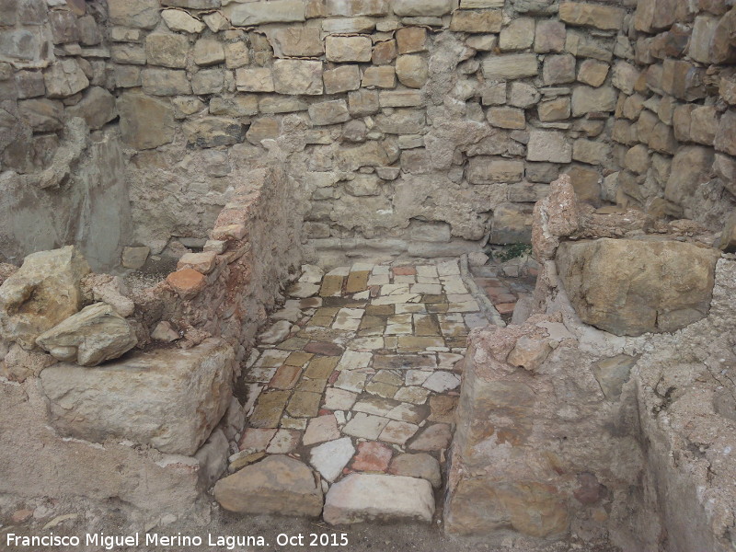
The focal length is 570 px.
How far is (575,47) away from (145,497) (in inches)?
184

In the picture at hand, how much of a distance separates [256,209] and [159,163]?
79.1 inches

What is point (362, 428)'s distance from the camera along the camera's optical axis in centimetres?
313

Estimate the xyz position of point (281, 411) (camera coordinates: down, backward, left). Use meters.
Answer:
(0.79, -3.30, 0.50)

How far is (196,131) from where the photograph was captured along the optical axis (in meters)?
5.45

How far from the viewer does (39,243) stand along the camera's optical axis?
4508mm

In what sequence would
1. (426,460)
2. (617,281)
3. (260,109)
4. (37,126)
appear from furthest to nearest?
(260,109) > (37,126) > (426,460) > (617,281)

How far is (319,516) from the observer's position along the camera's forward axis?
268 centimetres

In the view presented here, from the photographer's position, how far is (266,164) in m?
5.47

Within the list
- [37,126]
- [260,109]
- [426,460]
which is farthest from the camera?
[260,109]

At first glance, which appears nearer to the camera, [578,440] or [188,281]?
[578,440]

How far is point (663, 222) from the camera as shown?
298cm

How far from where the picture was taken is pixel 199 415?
2.68 meters

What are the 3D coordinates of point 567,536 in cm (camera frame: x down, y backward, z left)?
(115, -252, -88)

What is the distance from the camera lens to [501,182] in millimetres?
5352

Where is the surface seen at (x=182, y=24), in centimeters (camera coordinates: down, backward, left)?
(-225, -510, 166)

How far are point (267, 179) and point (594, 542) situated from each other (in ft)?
11.1

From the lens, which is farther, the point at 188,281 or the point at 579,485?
the point at 188,281

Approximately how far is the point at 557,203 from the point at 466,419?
123 cm

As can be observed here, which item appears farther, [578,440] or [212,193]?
[212,193]

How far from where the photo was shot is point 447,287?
489cm

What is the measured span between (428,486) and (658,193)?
107 inches

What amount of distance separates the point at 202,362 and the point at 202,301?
51 cm
